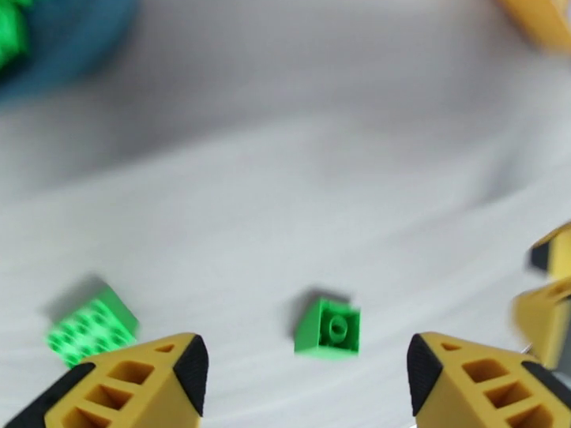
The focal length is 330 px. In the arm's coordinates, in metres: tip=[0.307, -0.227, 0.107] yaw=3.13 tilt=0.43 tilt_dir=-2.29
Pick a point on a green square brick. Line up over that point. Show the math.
Green square brick: at (327, 333)
Going straight down, the gripper lands at: (247, 258)
Error right in the picture ≈ 0.043 m
Error up in the picture ≈ -0.046 m
Picture right, in the arm's axes = (cos(yaw), sin(yaw)) = (cos(3.13), sin(3.13)) = (-1.000, 0.012)
Picture up, in the arm's axes = (-sin(yaw), cos(yaw)) = (-0.012, -1.000)
Move = error right · picture right + error up · picture up = 0.043 · (-1.000, 0.012) + (-0.046) · (-0.012, -1.000) = (-0.042, 0.047) m
Target = tip + move = (0.307, -0.227) + (-0.042, 0.047) = (0.265, -0.180) m
Distance to move = √((-0.042)² + 0.047²) = 0.063 m
Lined up before the move (within 0.02 m)? 0.063 ≥ 0.02, so no
